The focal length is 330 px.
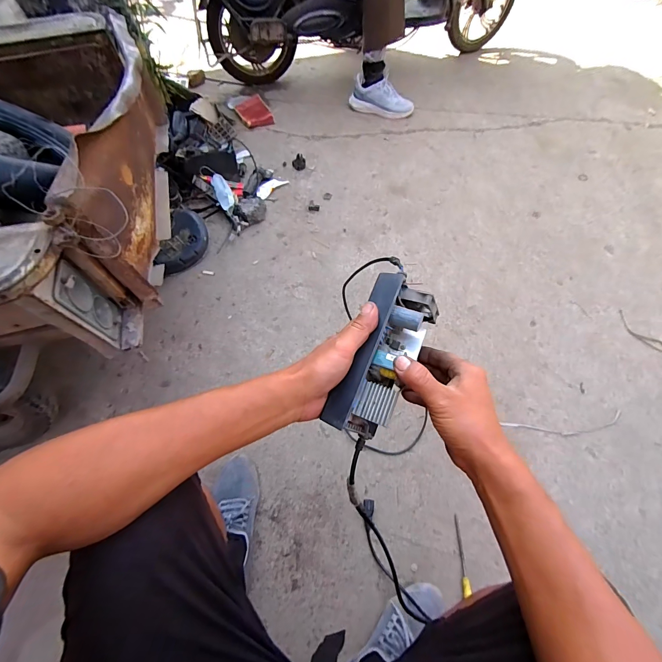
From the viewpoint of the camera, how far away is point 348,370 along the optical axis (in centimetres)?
35.5

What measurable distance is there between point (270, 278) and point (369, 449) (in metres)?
0.59

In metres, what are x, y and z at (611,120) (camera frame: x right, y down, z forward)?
(1.177, -0.882, 1.382)

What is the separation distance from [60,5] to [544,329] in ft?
5.41

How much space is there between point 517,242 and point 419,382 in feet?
3.36

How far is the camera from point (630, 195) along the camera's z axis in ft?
3.90

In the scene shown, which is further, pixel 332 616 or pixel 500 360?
pixel 500 360

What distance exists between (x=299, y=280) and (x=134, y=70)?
61.6 cm

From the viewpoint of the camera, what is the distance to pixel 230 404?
0.30 metres

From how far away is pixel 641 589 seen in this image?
0.66 metres

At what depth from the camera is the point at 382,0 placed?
118.4cm

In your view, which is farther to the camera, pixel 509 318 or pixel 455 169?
pixel 455 169

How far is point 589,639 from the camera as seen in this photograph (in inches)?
9.73

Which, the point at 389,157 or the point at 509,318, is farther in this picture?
the point at 389,157

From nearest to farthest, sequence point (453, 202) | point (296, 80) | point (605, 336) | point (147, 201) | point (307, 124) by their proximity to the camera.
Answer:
point (147, 201) < point (605, 336) < point (453, 202) < point (307, 124) < point (296, 80)

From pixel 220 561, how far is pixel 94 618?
114 millimetres

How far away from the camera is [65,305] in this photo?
0.44m

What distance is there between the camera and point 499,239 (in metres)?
1.13

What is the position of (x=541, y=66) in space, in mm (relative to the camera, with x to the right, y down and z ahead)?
(987, -1236, 1540)

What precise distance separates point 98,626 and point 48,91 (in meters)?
1.01

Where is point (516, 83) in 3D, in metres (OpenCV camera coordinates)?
(0.843, -1.122, 1.493)

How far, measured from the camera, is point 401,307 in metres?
0.37

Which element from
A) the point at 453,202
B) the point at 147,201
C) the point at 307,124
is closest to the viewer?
the point at 147,201
